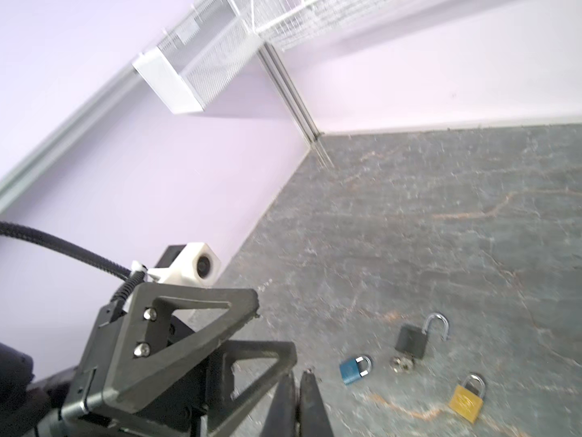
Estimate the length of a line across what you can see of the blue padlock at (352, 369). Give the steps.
Real span ~ 4.6 cm
Edges: (341, 375), (372, 360)
Span in the image = sqrt((372 - 341)**2 + (375 - 360)**2) = 34 px
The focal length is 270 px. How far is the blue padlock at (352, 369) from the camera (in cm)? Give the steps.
Depth = focal length * real span / span in the image = 270 * 4.6 / 34 = 36.5 cm
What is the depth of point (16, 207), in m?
0.458
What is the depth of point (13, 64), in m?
0.427
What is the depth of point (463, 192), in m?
0.434
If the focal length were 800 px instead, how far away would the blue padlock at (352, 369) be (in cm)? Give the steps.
Depth = focal length * real span / span in the image = 800 * 4.6 / 34 = 108.2 cm
